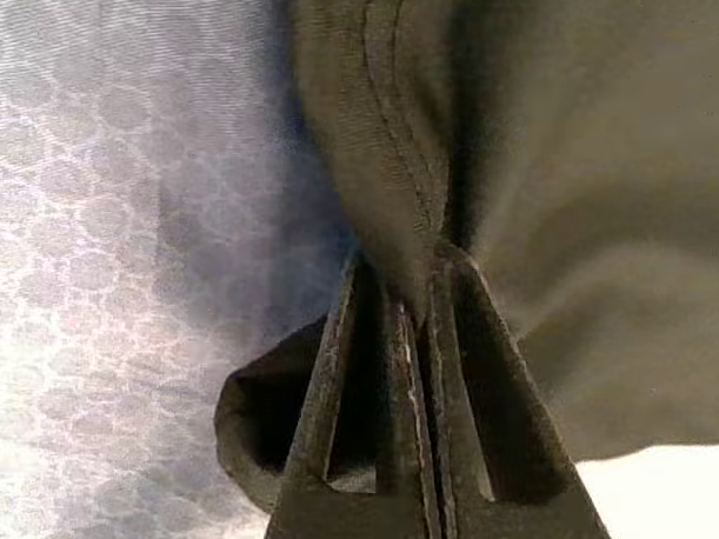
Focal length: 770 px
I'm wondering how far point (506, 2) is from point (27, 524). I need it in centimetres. 12.3
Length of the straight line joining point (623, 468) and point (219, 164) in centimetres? 14.9
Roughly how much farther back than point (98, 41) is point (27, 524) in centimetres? 3.4
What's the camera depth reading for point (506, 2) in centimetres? 11.8
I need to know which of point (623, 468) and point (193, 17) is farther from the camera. point (623, 468)
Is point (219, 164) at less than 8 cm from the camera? no
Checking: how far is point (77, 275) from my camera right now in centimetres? 11.9
